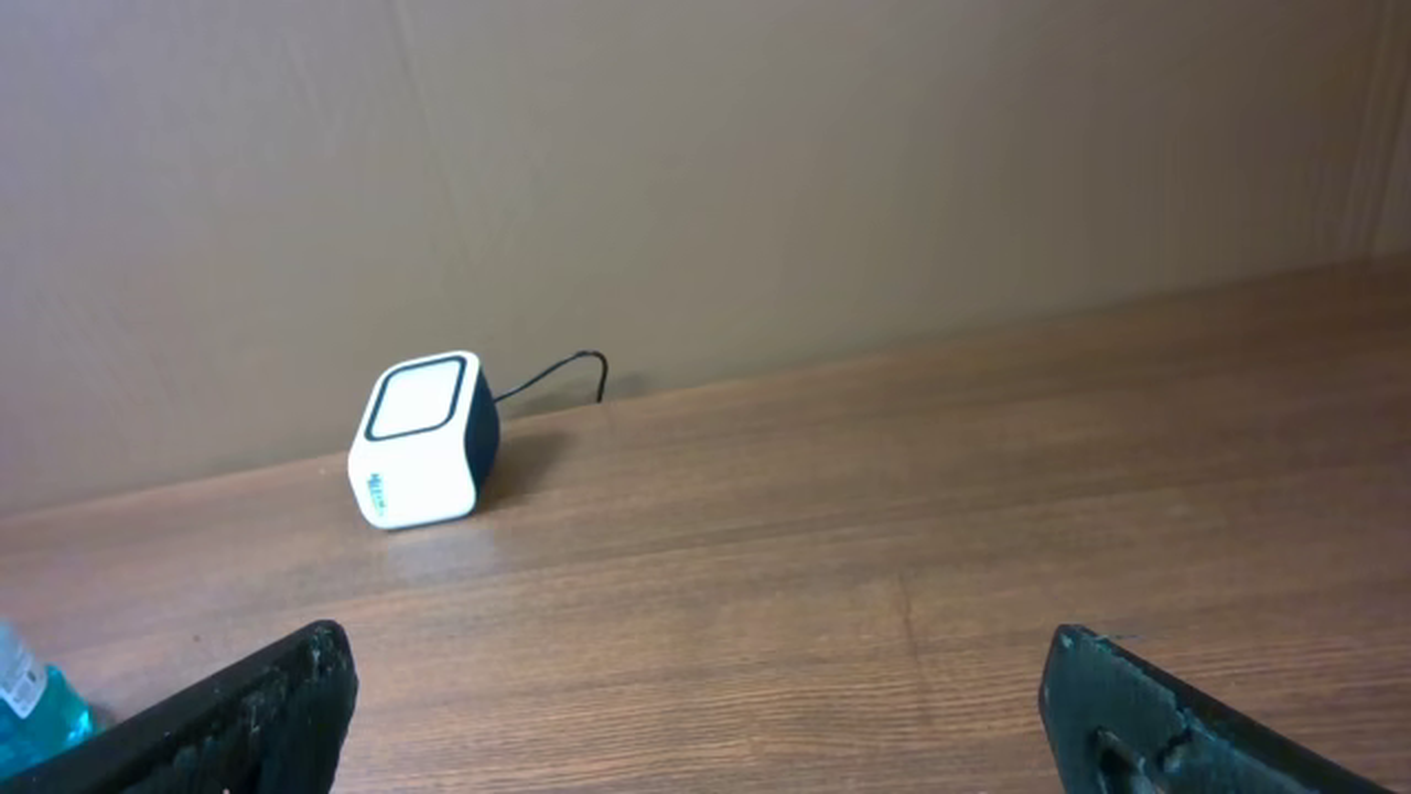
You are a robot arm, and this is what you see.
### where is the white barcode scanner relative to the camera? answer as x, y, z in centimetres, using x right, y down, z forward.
(-19.2, 2.7, 50.9)

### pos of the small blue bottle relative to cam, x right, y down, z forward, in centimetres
(-33.9, 16.8, 37.0)

